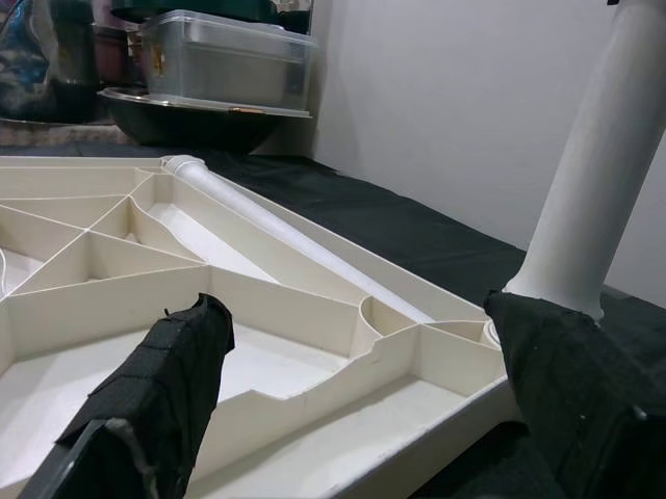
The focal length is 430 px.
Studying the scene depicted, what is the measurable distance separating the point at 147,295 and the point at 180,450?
204mm

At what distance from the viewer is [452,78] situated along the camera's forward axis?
629 mm

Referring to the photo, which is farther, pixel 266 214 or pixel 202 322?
pixel 266 214

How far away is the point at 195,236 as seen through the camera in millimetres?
398

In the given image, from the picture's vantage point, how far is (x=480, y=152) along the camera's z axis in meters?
0.597

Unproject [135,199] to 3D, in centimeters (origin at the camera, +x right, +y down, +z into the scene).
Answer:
(-19.8, -5.0, 41.5)

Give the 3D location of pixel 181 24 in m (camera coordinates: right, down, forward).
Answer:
(-0.264, -0.385, 0.717)

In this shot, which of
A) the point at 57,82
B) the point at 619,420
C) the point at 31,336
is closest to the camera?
the point at 619,420

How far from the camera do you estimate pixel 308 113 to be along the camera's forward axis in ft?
2.886

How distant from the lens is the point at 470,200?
61.5 cm

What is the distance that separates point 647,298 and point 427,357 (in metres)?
0.346

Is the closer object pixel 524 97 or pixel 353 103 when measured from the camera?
pixel 524 97

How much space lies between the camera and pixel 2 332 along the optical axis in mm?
208

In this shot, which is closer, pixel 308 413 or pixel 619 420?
pixel 619 420

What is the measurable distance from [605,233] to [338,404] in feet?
0.488

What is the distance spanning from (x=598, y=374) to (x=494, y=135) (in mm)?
569

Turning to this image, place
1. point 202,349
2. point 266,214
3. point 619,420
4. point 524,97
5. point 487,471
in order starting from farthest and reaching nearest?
point 524,97, point 266,214, point 487,471, point 202,349, point 619,420

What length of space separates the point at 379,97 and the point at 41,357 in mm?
675

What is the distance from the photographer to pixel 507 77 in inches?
21.93

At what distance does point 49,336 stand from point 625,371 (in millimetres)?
255

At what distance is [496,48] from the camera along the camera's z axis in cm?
56.6

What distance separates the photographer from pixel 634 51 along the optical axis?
0.179 metres

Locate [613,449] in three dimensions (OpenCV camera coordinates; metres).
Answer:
(0.040, 0.029, 0.061)
